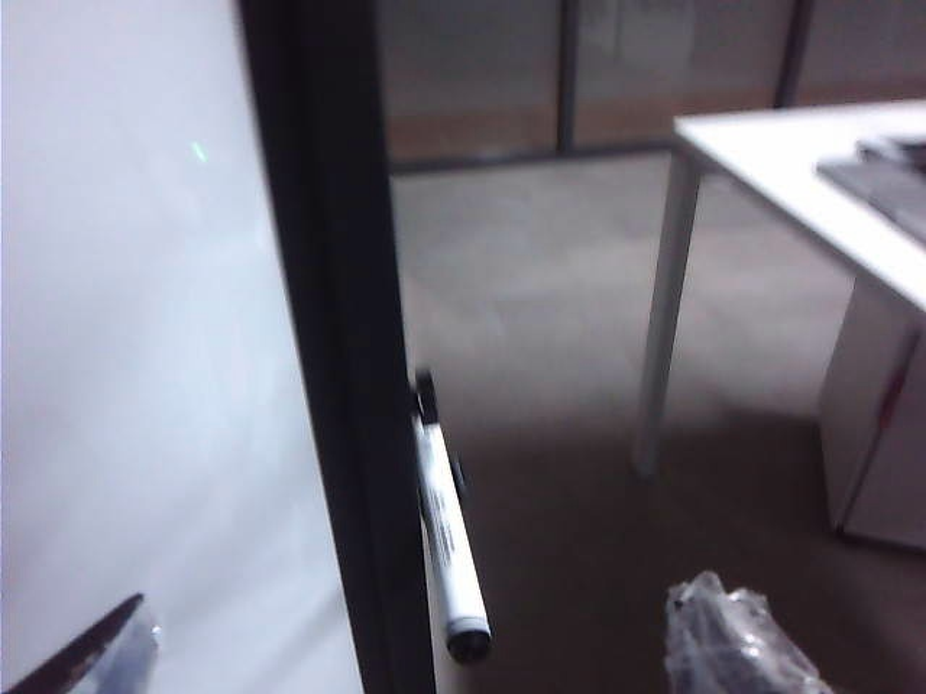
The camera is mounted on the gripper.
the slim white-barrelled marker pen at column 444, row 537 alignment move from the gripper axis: left: 0.4 centimetres and down: 11.3 centimetres
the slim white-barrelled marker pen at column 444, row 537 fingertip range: 16.1 centimetres
